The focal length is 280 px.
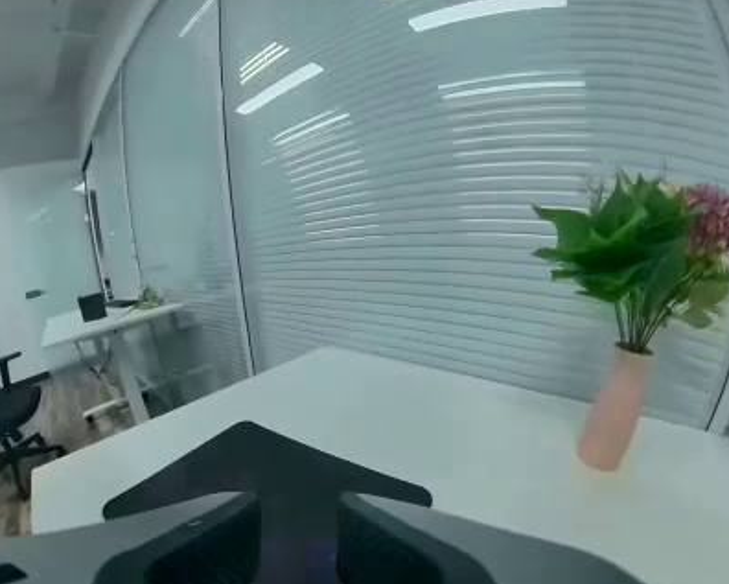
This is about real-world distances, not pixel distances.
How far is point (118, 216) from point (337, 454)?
7.364 feet

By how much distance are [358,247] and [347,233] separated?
42mm

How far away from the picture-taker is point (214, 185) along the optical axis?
2.733 ft

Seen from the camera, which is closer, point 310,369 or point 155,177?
point 310,369

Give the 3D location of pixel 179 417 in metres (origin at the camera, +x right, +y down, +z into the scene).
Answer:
(-0.277, 0.182, 0.329)

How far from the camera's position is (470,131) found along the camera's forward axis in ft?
1.49

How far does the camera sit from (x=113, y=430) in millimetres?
1251

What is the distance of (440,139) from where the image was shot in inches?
18.90

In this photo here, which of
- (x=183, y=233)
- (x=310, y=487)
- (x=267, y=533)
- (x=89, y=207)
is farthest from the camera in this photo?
(x=89, y=207)

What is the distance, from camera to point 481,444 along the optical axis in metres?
0.30

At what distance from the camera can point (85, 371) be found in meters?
2.19

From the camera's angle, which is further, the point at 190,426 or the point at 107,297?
the point at 107,297

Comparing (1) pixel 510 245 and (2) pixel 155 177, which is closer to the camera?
(1) pixel 510 245

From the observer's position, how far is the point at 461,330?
1.637 feet

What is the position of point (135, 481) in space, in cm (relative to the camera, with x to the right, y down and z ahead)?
(-24.9, 20.1, 19.2)

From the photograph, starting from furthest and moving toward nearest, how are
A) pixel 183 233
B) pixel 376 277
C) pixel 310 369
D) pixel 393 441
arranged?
pixel 183 233
pixel 376 277
pixel 310 369
pixel 393 441

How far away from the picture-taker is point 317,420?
0.34 meters

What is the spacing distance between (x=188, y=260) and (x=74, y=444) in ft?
5.30

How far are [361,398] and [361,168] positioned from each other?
442mm

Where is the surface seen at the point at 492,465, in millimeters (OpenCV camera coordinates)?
(148, 178, 262)

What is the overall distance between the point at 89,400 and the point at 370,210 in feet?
9.21

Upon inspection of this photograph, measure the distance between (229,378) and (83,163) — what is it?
3676 millimetres

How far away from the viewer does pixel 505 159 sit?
0.43m
